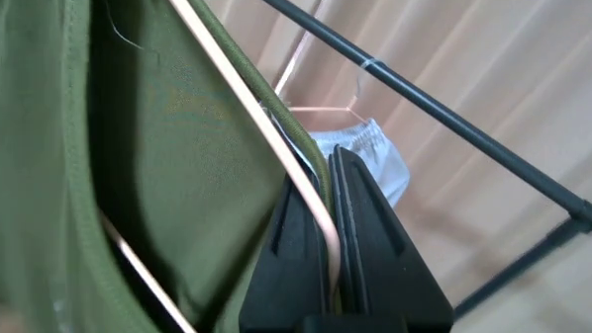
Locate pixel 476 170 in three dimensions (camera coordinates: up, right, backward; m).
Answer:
(-0.008, 0.354, -0.620)

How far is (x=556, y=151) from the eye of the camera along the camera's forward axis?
0.539 m

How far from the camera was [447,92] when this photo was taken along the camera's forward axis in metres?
0.588

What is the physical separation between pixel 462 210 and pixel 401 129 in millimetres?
216

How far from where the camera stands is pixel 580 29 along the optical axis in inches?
18.40

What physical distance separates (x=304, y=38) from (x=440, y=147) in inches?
14.04

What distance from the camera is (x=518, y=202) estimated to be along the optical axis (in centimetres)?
60.5

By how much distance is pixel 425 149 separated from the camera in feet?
2.132

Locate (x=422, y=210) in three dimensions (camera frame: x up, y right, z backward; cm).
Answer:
(-9.9, 28.1, -70.8)

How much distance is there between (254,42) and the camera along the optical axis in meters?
0.720

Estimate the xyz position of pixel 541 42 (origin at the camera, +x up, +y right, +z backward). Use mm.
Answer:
(193, 383, -493)

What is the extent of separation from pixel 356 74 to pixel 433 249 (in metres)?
0.433

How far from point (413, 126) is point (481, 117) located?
0.122 metres

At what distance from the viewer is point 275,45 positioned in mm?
701

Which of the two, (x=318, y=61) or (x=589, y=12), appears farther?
(x=318, y=61)

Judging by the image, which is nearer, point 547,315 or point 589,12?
point 589,12

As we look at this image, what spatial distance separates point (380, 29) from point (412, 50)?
0.071 m

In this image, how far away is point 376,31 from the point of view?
59.5cm

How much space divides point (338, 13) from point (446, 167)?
37.1 centimetres

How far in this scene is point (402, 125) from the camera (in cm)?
65.2

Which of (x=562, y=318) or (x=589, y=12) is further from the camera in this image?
(x=562, y=318)
